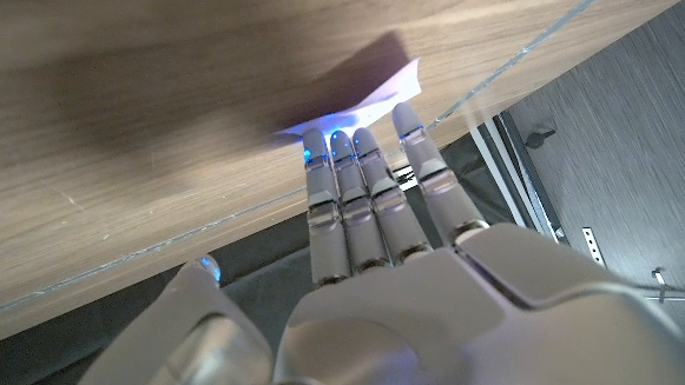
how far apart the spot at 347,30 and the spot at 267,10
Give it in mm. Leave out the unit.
34
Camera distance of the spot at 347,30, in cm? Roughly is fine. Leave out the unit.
10
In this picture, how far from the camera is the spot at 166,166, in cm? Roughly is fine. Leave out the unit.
13
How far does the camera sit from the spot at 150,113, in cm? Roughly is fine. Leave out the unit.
9
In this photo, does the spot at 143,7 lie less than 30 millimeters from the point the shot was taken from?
No
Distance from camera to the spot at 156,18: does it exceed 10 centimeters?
No
